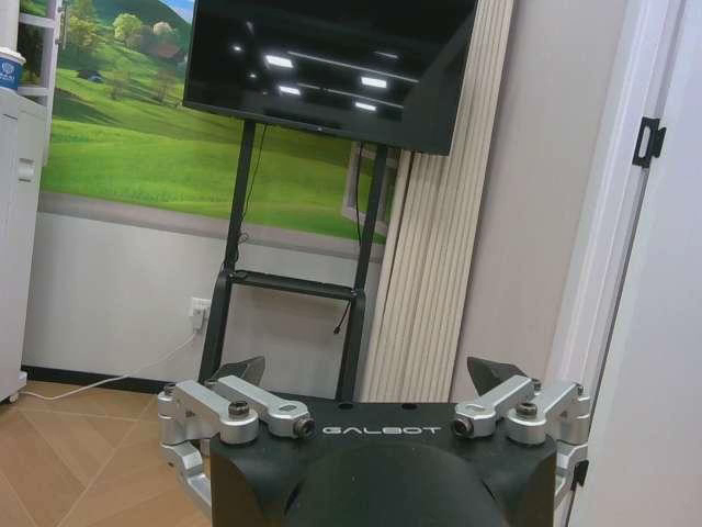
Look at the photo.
distance from camera to the spot at x=344, y=24 = 1.5 m
greater camera distance (the spot at x=131, y=132, the spot at x=667, y=85) = The spot at x=131, y=132
est. distance the spot at x=90, y=180 to the spot at x=336, y=47 = 1.1 m
the spot at x=30, y=410 depth (from camera) = 1.5 m
